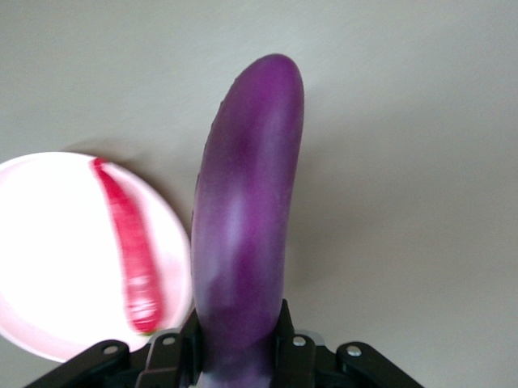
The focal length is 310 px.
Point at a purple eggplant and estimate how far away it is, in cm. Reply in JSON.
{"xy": [251, 153], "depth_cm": 10.0}
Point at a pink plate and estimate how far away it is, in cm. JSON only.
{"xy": [61, 305], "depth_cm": 29.6}
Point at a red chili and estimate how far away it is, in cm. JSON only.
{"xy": [142, 293], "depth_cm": 27.6}
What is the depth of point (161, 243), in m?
0.276
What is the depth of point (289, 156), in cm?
10.5
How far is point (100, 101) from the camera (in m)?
0.253
